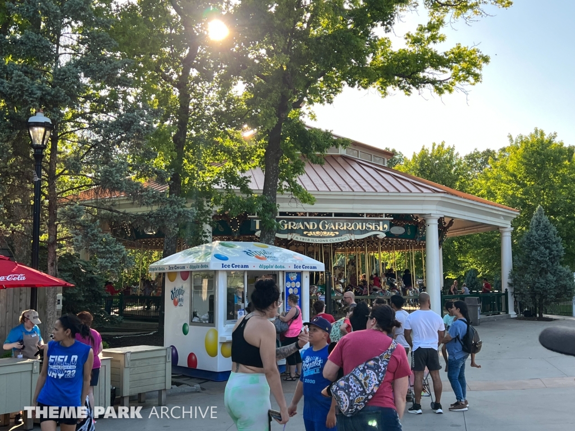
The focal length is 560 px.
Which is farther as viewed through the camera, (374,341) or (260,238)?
(260,238)

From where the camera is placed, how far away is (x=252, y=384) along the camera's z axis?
4562 mm

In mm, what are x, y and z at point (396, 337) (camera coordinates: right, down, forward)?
(1792, 2004, 9172)

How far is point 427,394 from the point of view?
10.4 m

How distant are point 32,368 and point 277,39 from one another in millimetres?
10679

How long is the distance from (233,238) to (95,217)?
10682 mm

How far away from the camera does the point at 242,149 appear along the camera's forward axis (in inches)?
719

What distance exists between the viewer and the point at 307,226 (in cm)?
1992

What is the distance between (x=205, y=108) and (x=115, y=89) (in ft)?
14.0

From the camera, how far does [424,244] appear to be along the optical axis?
93.4ft

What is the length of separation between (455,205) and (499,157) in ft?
120

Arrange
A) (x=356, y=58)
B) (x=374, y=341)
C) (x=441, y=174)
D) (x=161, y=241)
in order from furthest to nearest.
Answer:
(x=441, y=174) > (x=161, y=241) > (x=356, y=58) > (x=374, y=341)

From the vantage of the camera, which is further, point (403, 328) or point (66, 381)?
point (403, 328)

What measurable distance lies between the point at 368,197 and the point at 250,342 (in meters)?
17.3

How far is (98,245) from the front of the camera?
1218cm

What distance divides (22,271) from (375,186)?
51.8 ft

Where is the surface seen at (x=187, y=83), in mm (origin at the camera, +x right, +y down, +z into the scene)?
(-3004, -3946, 16750)

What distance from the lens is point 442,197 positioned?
22203 millimetres

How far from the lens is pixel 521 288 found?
26234mm

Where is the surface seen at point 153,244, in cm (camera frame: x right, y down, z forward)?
(-659, 145, 2741)

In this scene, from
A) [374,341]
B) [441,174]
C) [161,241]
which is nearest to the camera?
[374,341]

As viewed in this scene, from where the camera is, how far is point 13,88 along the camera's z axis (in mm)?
11672
